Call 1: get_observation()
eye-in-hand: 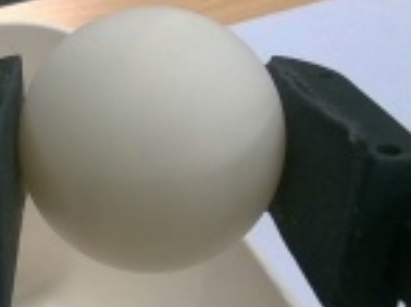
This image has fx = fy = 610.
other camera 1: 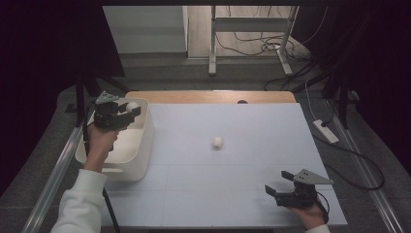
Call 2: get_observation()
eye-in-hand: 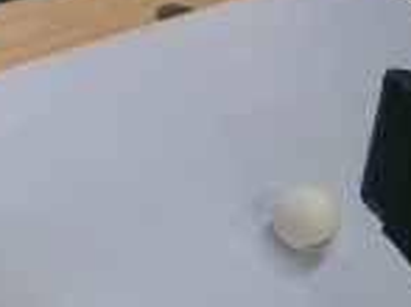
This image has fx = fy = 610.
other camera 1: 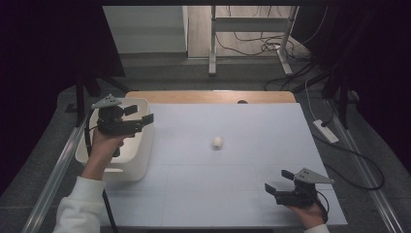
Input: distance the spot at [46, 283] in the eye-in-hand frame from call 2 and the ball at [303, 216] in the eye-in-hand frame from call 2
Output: 15.4cm.
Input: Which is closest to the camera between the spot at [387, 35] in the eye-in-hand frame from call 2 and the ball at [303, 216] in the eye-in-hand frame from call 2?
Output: The ball at [303, 216] in the eye-in-hand frame from call 2.
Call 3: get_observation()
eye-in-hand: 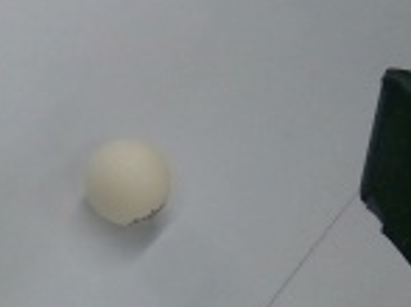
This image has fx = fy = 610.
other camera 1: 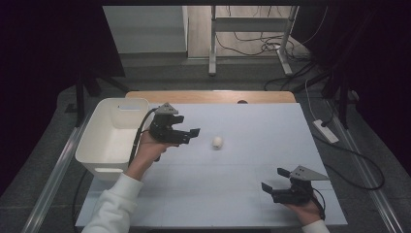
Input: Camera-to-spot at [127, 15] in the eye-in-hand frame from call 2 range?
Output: 55.6cm.
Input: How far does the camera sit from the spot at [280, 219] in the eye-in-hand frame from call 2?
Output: 37.2cm.
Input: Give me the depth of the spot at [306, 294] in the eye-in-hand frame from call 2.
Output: 36.6cm.
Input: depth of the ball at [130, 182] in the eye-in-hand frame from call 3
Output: 26.5cm.
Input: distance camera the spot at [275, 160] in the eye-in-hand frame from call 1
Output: 10.5cm.
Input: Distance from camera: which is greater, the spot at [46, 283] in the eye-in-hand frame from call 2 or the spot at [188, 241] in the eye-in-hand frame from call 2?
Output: The spot at [188, 241] in the eye-in-hand frame from call 2.
